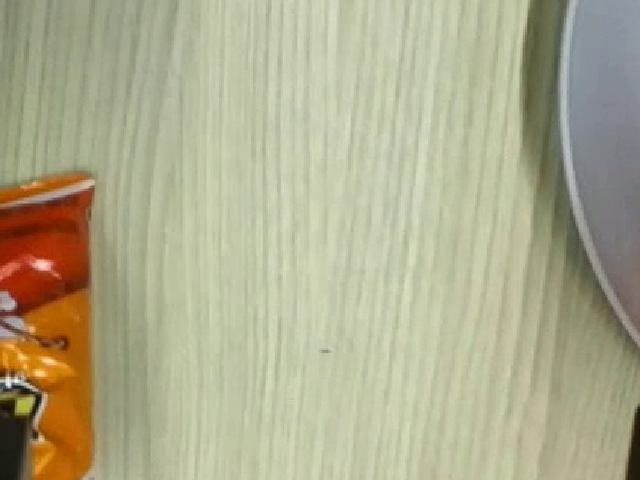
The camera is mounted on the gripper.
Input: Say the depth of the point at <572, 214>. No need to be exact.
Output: Seen from the camera, the point at <572, 214> lies at a depth of 15 in.
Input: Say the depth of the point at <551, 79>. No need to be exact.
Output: Seen from the camera, the point at <551, 79> lies at a depth of 15 in.
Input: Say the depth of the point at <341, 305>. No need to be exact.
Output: Seen from the camera, the point at <341, 305> lies at a depth of 15 in.
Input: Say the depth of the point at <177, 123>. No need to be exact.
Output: Seen from the camera, the point at <177, 123> lies at a depth of 14 in.
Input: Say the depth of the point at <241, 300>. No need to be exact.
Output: Seen from the camera, the point at <241, 300> lies at a depth of 14 in.
